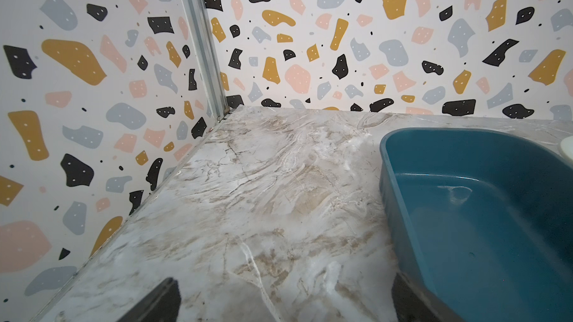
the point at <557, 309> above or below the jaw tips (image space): below
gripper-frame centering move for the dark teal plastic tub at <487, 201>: 9.4 in to the right; 2.3 in down
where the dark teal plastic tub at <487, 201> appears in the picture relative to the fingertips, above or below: above
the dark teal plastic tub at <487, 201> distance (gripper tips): 11.2 in
